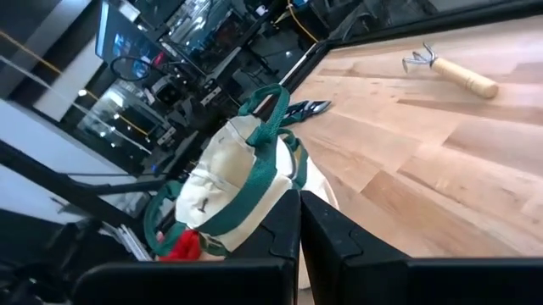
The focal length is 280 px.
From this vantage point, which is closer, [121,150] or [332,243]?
[332,243]

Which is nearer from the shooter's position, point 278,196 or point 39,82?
point 278,196

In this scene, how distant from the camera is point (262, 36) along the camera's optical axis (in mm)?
4109

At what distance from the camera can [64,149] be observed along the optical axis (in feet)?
10.87

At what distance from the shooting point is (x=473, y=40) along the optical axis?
0.35 m

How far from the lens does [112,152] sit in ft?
11.81

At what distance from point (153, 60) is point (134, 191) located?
82.2 centimetres

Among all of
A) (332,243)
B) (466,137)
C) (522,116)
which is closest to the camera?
(332,243)

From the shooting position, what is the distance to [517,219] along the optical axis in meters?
0.20

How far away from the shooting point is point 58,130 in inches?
132.95

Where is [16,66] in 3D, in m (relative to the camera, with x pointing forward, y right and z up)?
(3.084, -2.962, 0.983)

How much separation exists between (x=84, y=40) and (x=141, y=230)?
11.793ft

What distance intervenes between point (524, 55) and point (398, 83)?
15.1cm

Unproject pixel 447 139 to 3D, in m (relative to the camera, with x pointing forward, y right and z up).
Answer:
(0.284, 0.178, 0.014)

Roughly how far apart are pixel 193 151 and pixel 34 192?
278.7cm

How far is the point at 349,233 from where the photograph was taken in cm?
6.8

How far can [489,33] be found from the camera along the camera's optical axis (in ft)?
1.11
